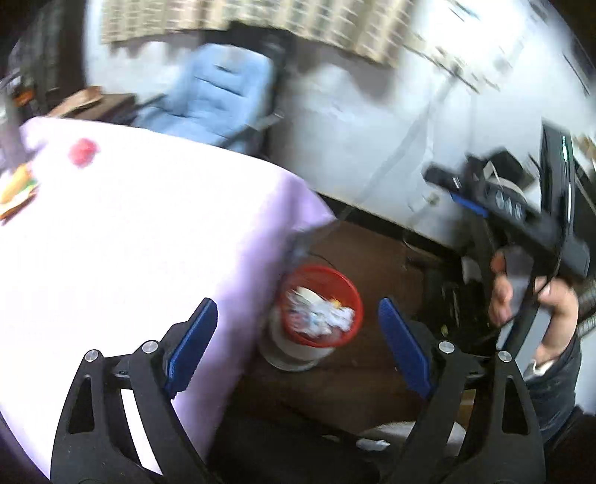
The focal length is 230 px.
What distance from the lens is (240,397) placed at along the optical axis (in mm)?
707

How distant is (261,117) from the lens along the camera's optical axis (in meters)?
0.610

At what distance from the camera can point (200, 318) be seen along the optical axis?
9.1cm

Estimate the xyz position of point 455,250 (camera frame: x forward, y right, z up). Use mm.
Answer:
(1231, 1007, -75)

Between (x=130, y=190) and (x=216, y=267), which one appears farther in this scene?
(x=130, y=190)

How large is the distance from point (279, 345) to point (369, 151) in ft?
2.842

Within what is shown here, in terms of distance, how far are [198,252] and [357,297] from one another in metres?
0.473

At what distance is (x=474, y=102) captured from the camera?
0.586 metres

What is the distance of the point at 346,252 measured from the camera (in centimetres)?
118.9

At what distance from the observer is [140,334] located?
12.8 centimetres

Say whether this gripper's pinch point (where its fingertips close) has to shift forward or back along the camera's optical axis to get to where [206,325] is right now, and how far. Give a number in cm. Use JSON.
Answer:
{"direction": "back", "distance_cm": 3.4}

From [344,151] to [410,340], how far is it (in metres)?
1.030

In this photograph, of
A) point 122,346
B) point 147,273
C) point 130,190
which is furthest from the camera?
point 130,190

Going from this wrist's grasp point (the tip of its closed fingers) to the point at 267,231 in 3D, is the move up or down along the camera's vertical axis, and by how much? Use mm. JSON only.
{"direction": "up", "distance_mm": 42}

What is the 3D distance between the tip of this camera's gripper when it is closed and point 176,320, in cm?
9.2

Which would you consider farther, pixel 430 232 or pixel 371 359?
pixel 430 232

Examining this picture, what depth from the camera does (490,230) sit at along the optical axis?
58.9 centimetres

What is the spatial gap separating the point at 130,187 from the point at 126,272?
4.19 inches

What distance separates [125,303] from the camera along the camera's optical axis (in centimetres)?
13.7

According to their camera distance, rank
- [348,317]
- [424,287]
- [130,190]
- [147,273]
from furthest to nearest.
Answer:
[424,287]
[348,317]
[130,190]
[147,273]

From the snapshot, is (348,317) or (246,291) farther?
(348,317)

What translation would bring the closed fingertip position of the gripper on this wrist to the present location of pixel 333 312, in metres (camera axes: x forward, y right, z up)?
(0.464, 0.095, -0.163)

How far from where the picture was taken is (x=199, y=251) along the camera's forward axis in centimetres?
17.6

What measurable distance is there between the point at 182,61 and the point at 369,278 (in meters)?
1.453

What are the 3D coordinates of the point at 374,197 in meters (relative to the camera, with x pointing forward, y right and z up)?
(1.144, 0.394, 0.217)

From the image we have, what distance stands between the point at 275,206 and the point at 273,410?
2.769 ft

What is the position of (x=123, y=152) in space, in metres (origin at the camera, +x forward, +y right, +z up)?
(0.223, -0.231, 0.114)
